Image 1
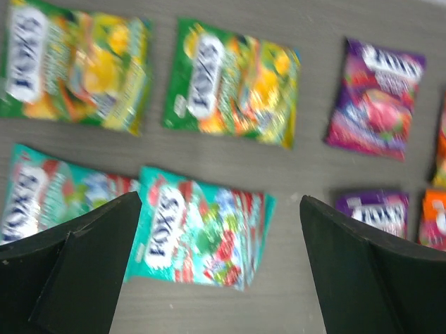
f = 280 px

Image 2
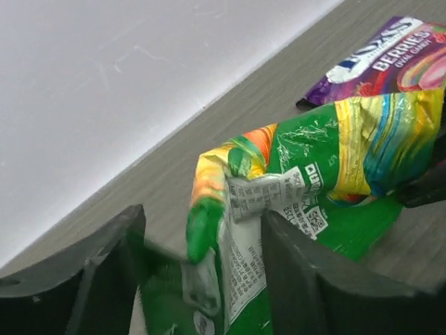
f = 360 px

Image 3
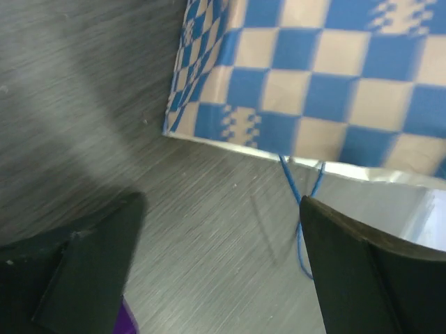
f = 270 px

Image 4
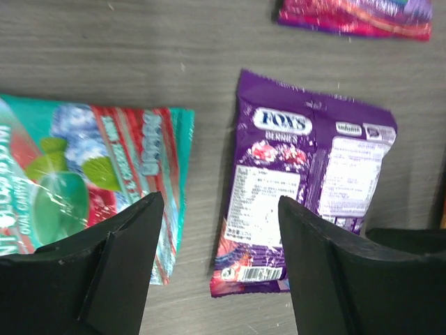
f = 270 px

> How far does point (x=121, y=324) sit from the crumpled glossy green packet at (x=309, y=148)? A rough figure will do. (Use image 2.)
0.09m
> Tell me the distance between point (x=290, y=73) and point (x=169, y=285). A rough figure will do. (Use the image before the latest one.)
0.15m
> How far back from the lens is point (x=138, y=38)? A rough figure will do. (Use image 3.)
0.14m
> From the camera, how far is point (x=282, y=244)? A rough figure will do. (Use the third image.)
0.26m
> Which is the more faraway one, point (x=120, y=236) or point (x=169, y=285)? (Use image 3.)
point (x=169, y=285)
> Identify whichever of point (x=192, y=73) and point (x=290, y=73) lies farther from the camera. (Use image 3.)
point (x=192, y=73)
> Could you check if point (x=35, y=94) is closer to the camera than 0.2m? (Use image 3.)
yes
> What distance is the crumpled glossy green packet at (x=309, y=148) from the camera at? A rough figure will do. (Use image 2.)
0.15m
